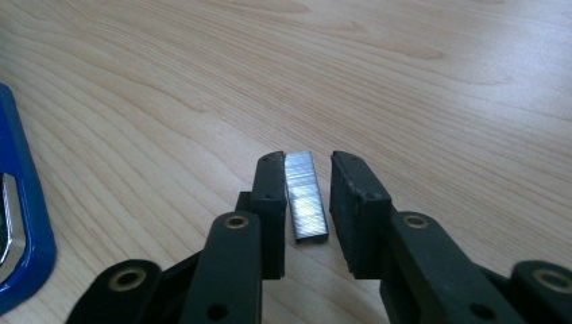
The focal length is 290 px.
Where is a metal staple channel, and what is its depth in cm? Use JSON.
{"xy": [304, 199], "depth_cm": 9.7}
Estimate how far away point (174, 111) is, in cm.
15.3
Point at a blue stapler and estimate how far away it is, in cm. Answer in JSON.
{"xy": [26, 235], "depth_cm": 11.5}
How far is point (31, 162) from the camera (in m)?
0.14
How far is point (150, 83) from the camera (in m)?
0.17
